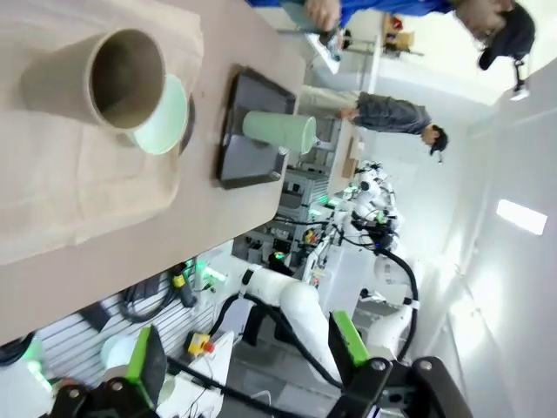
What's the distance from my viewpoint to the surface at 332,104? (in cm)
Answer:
About 263.6 cm.
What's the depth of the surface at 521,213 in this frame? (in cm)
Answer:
It's roughly 262.4 cm from the lens.
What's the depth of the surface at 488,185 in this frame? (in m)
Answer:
Roughly 3.576 m from the viewpoint.
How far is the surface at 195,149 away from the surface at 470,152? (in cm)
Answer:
Somewhere around 508.4 cm.
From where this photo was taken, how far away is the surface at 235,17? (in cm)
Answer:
Looks like 57.3 cm.
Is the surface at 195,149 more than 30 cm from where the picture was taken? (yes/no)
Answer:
yes
